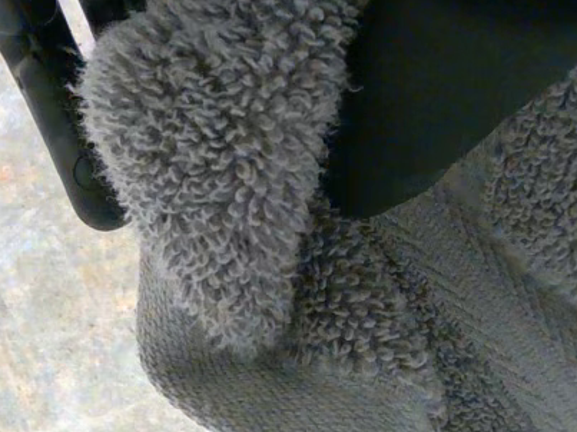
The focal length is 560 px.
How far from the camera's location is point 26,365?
1.997 ft

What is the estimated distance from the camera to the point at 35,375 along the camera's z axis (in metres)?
0.609

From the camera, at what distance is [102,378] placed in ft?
2.031

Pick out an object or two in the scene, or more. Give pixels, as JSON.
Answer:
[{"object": "grey towel", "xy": [231, 146]}]

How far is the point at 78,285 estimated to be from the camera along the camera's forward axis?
2.041ft

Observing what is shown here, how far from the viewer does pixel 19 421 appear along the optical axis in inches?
23.78

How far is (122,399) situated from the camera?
620 mm
